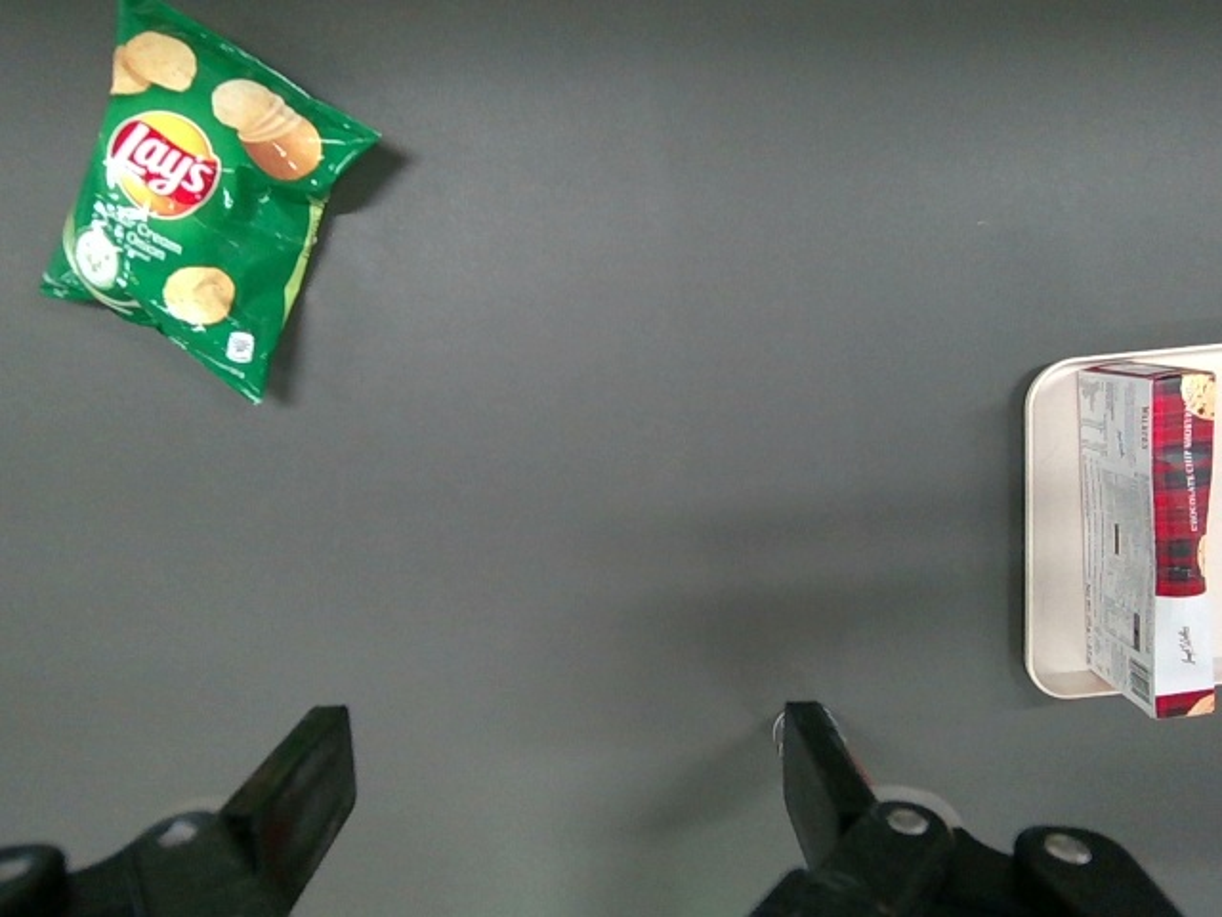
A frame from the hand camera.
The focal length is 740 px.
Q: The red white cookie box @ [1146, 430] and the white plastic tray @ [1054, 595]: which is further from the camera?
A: The white plastic tray.
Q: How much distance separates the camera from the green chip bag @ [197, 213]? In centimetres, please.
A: About 45.3 cm.
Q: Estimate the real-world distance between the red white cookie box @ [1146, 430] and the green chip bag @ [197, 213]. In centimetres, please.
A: About 61.8 cm.
